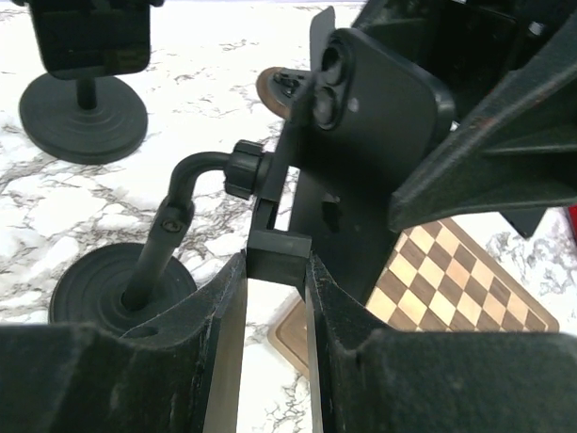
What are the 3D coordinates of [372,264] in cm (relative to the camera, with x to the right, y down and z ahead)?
(3.5, 2.0, 15.5)

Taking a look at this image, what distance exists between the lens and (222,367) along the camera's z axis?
3.47 inches

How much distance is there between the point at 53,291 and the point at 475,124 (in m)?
0.319

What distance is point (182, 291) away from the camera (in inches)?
12.51

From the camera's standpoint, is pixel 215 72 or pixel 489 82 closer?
pixel 489 82

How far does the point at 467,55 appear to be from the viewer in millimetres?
168

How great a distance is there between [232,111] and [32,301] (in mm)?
291

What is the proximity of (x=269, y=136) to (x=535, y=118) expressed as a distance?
370mm

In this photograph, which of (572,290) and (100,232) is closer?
(100,232)

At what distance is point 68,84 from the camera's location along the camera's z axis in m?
0.363

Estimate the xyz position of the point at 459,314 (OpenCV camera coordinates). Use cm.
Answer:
(19.6, 11.3, 41.6)

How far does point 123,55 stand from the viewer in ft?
0.857

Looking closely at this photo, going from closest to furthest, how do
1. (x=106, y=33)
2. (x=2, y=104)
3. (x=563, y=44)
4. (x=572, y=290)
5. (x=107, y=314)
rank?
(x=563, y=44) → (x=106, y=33) → (x=107, y=314) → (x=2, y=104) → (x=572, y=290)

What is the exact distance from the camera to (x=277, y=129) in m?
0.471

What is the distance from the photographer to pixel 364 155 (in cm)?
14.1

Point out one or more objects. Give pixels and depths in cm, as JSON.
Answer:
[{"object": "black phone stand", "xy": [164, 238], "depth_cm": 20.8}]

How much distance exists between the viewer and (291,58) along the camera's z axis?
55.0cm

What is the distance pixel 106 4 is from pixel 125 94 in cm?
16.5
